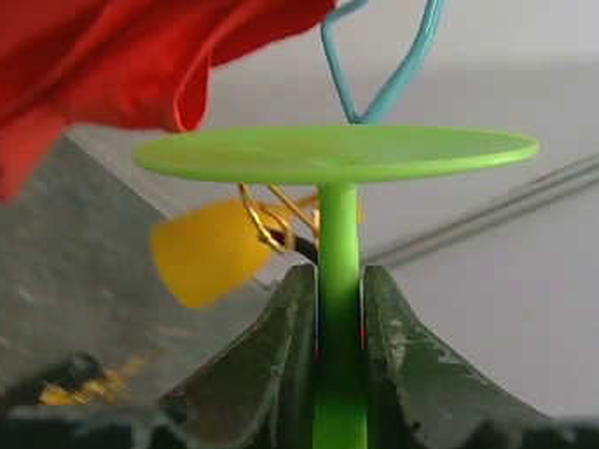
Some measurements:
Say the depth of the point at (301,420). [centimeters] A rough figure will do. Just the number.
10
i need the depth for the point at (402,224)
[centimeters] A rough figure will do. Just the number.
100
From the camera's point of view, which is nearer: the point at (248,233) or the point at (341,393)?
point at (341,393)
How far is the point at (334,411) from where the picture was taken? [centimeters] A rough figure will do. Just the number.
12
